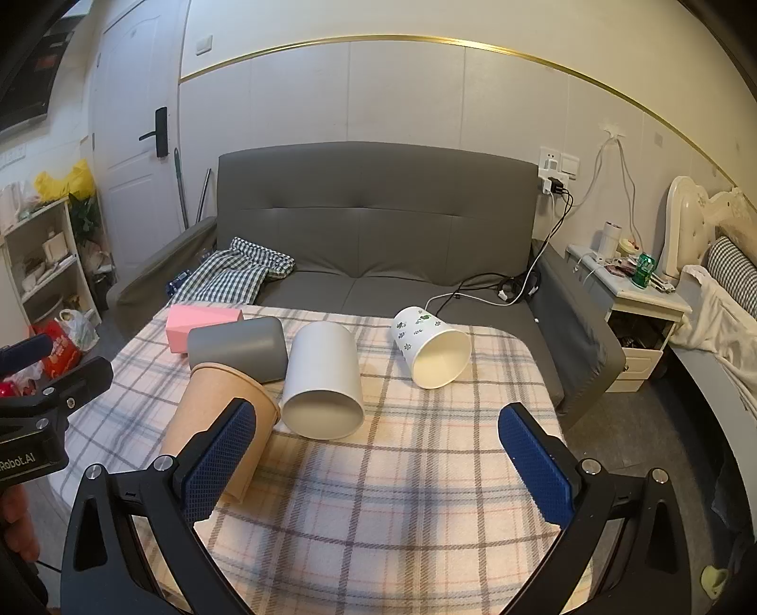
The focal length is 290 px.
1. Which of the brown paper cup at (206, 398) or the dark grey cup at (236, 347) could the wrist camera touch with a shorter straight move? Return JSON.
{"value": "the brown paper cup"}
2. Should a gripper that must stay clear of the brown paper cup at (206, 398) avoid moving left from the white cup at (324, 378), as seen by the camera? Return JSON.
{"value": "yes"}
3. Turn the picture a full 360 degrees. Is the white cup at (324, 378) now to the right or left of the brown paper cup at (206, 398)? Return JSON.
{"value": "right"}
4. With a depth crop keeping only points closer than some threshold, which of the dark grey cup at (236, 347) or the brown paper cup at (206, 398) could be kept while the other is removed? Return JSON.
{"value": "the brown paper cup"}
